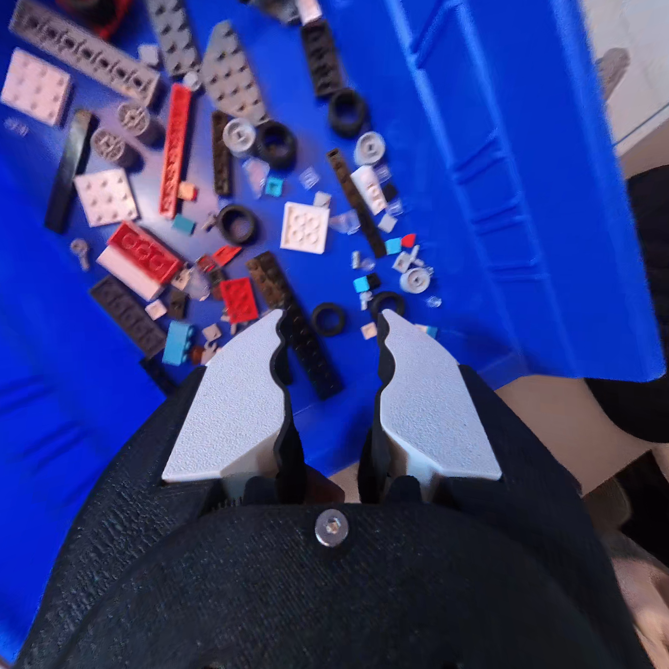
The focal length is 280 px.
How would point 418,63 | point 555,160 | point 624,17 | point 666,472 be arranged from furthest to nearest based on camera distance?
point 666,472
point 624,17
point 418,63
point 555,160

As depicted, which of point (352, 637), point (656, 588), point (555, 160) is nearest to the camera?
point (352, 637)

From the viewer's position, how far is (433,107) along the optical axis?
112 millimetres

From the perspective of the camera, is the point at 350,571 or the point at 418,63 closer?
the point at 350,571

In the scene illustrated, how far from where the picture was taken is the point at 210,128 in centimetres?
15.1

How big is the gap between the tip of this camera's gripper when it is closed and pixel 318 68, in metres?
0.13

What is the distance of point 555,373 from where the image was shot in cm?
12.1

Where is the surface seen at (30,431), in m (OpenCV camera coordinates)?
(-0.115, 0.037, 0.106)

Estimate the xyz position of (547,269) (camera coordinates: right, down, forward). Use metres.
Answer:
(0.077, -0.024, 0.102)

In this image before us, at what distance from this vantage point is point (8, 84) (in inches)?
5.32

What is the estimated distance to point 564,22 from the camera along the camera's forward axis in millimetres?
68

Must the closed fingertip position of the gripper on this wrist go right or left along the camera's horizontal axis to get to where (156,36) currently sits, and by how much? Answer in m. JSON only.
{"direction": "left", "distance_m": 0.088}

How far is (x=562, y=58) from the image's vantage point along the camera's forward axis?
7.1cm

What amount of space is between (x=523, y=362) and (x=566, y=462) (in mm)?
145

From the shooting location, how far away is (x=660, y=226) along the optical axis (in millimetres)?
168

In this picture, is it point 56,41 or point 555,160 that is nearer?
point 555,160

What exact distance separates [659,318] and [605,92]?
14.3 centimetres

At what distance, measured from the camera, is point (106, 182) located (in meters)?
0.15

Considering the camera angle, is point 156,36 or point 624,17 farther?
point 624,17

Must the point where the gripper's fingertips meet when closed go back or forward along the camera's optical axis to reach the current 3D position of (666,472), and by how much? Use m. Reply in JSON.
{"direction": "forward", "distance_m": 0.124}

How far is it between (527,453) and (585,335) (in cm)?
6.4

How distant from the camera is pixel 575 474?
218 mm

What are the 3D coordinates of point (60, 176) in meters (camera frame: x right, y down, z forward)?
(-0.141, -0.081, 0.144)

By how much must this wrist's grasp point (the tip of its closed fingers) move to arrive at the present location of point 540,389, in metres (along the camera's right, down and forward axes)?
(0.148, 0.049, 0.058)

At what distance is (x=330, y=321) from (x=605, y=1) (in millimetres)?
241

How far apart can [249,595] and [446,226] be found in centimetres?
15.1
